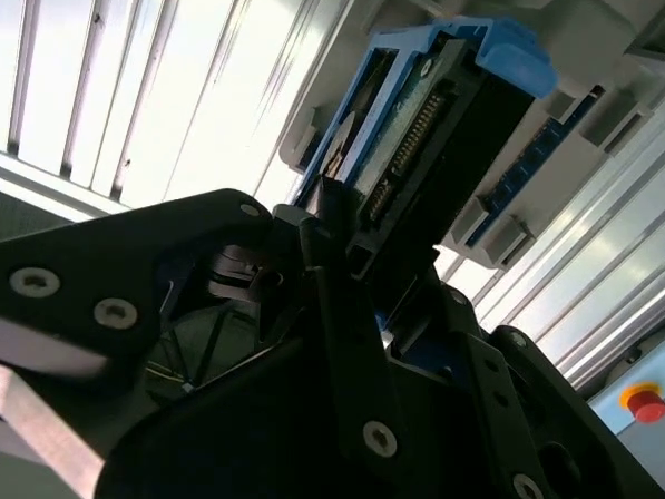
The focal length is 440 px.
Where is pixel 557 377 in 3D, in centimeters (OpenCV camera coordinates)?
(5.6, 3.2, 10.8)

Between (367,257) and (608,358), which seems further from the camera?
(608,358)

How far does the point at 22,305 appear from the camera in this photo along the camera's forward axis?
0.063 meters

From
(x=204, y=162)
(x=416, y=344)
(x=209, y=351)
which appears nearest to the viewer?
(x=416, y=344)

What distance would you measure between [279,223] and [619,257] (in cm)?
36.8

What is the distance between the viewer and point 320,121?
31.5 cm

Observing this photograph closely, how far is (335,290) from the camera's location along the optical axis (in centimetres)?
9.3

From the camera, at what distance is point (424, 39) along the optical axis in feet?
0.435

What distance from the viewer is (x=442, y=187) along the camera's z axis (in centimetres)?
11.3

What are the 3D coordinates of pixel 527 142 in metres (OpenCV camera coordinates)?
(0.140, -0.077, 0.316)

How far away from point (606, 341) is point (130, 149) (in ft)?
1.512

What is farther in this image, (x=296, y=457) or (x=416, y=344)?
(x=416, y=344)

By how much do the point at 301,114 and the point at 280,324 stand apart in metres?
0.241

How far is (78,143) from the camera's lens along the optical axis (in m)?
0.338

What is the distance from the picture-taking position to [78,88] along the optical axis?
31.6cm

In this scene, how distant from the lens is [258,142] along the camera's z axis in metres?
0.332

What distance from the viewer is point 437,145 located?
0.110 meters

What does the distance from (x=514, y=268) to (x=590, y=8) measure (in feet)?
0.864

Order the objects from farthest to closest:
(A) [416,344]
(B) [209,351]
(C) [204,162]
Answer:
(B) [209,351], (C) [204,162], (A) [416,344]

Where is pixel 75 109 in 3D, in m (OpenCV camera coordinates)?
(-0.189, -0.103, 0.324)

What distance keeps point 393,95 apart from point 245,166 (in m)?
0.216

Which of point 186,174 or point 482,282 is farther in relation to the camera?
point 482,282

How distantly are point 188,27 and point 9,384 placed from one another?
287mm
